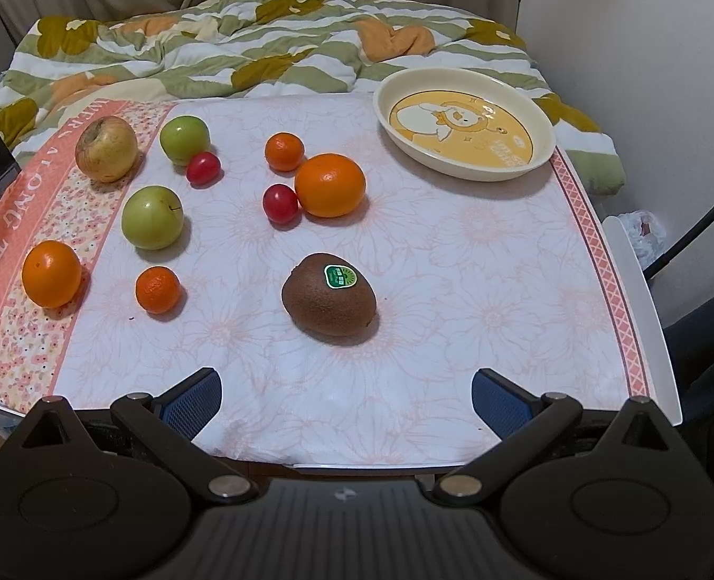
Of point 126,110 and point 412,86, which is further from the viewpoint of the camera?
point 126,110

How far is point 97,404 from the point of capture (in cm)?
23.3

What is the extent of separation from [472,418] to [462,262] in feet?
0.417

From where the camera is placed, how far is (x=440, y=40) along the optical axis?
88.7 centimetres

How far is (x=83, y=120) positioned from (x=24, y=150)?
51.0 centimetres

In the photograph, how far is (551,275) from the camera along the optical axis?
0.308m

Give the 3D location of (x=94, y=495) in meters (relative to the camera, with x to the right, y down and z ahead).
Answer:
(-0.041, 0.033, 0.046)

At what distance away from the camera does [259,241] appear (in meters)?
0.315

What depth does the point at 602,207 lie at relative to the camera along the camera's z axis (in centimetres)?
63.0

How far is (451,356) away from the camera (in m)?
0.271

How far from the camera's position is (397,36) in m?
0.865

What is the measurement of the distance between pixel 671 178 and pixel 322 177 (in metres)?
0.773

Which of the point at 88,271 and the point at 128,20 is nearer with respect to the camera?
the point at 88,271

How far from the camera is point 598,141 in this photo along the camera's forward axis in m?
0.556

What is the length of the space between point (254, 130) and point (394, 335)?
0.898 feet

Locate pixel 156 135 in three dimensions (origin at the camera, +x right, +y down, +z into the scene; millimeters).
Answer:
(-235, -181, 394)

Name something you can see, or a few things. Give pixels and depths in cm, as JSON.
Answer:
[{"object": "cream dish", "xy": [544, 152], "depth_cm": 35.5}, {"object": "russet apple", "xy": [106, 148], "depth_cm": 31.3}, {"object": "kiwi", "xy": [329, 297], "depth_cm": 25.0}, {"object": "desk", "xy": [636, 297], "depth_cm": 27.0}]

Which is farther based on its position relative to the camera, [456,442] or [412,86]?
[412,86]
